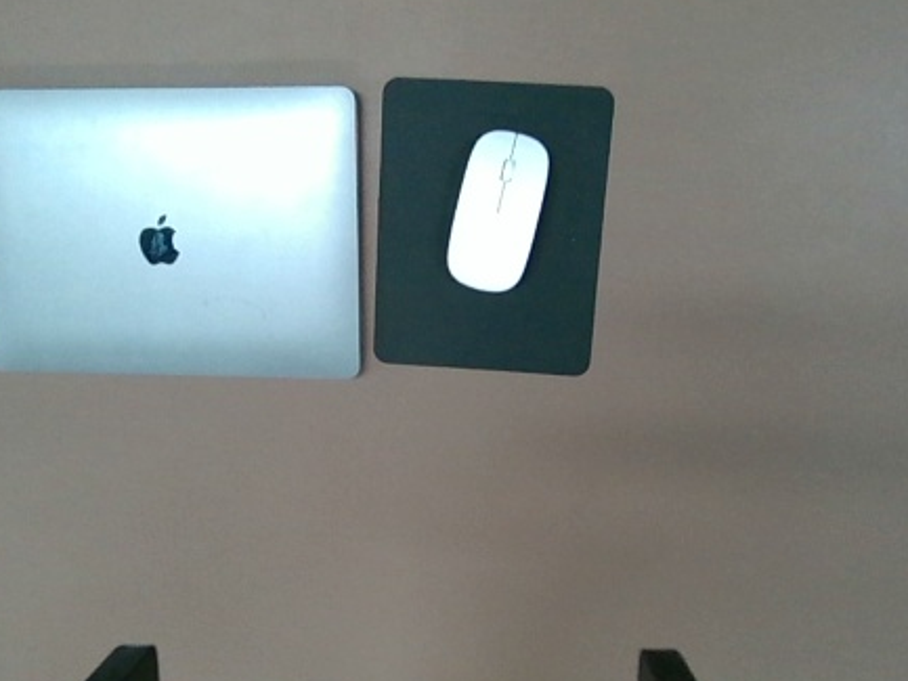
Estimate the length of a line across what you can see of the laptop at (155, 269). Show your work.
Real size ≈ 21.0 cm
Opposite edges: (153, 88), (157, 371)
Size in the image = √((157 - 153)² + (371 - 88)²) = 283 px
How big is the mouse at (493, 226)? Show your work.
Real size ≈ 11.4 cm
Opposite edges: (478, 290), (517, 133)
Size in the image = √((517 - 478)² + (290 - 133)²) = 162 px
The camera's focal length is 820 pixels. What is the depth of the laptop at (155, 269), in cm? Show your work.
Depth = focal length · real size / size in the image = 820 · 21.0 / 283 = 60.8 cm
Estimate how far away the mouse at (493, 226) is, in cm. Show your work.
Depth = focal length · real size / size in the image = 820 · 11.4 / 162 = 57.7 cm
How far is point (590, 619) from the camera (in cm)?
65.9
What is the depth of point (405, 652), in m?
0.677
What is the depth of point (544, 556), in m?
0.650
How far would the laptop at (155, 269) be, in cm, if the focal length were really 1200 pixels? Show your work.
Depth = focal length · real size / size in the image = 1200 · 21.0 / 283 = 89.0 cm
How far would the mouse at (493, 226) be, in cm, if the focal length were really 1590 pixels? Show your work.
Depth = focal length · real size / size in the image = 1590 · 11.4 / 162 = 111.9 cm
